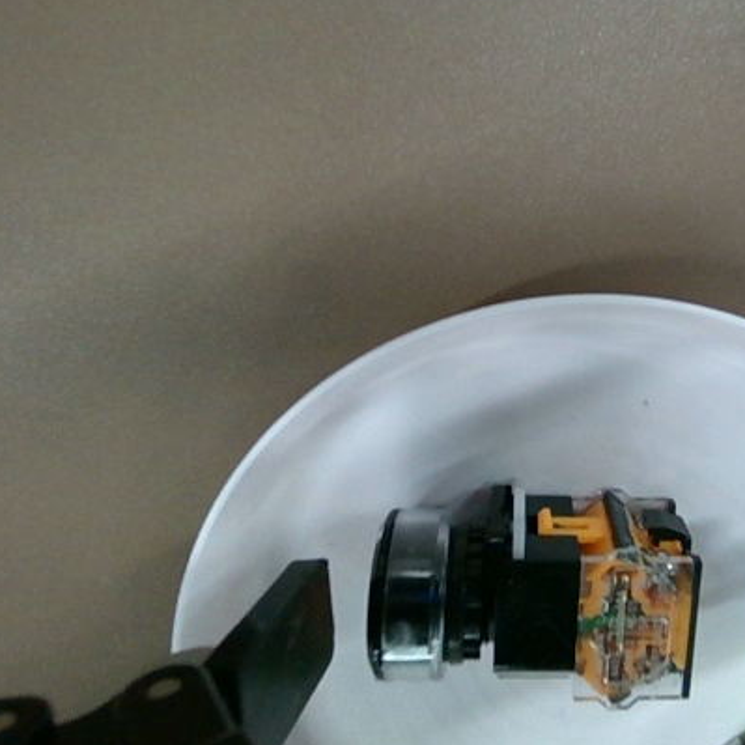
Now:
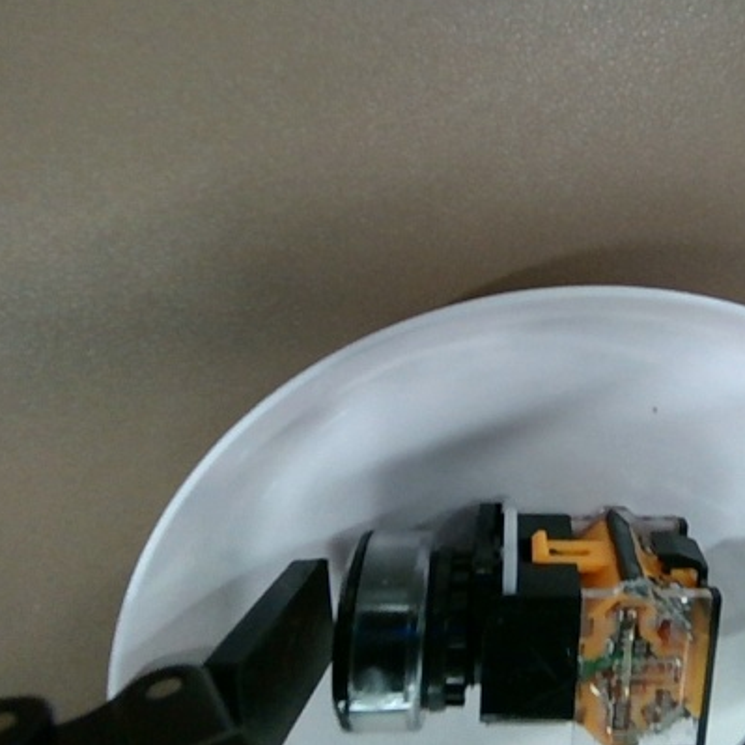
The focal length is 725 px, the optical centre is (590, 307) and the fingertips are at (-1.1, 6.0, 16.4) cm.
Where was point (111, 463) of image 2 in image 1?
[170, 451]
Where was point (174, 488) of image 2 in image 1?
[228, 472]
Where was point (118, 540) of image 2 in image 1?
[177, 519]
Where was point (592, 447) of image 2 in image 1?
[592, 434]
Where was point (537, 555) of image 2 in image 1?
[542, 528]
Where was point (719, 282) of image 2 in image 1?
[702, 290]
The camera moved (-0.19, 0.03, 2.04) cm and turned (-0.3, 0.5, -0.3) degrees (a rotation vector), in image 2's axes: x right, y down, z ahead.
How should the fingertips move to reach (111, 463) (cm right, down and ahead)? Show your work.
Match in image 1: (170, 451)
Lens distortion: small
With the camera's turn undone = (170, 451) rotated by (0.3, -0.5, 0.3) degrees = (161, 446)
Parallax in x = 161 - 111 = 50 px
Pixels from centre = 161 - 590 = -429 px
Depth = (focal length * move right - pixels from centre * move ahead) / parallax = (725 * (-0.19) - (-429) * 2.04) / 50 = (-137.75 - (-875.16)) / 50 = 737.41 / 50 = 14.7 cm
Right of the camera = (x - centre x) * depth / focal length = (111 - 590) * 14.7 / 725 = -9.7 cm
Down from the camera = (y - centre y) * depth / focal length = (463 - 307) * 14.7 / 725 = 3.2 cm
Offset = (right, down, depth) - fingertips = (-9.7, 3.2, 14.7) - (-1.1, 6.0, 16.4) = (-8.6, -2.8, -1.7) cm
Would closing now pinch that exact spot? no
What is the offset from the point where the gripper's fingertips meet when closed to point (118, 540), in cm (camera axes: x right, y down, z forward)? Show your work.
Match in image 1: (177, 519)
Lens distortion: small
With the camera's turn undone = (177, 519) rotated by (0.3, -0.5, 0.3) degrees = (168, 514)
Parallax in x = 168 - 118 = 50 px
Pixels from centre = 168 - 590 = -422 px
Depth = (focal length * move right - pixels from centre * move ahead) / parallax = (725 * (-0.19) - (-422) * 2.04) / 50 = (-137.75 - (-860.88)) / 50 = 723.13 / 50 = 14.5 cm
Right of the camera ≈ -9.6 cm
Down from the camera ≈ 4.7 cm
Offset = (right, down, depth) - fingertips = (-9.6, 4.7, 14.5) - (-1.1, 6.0, 16.4) = (-8.5, -1.3, -1.9) cm
Would closing now pinch that exact spot? no
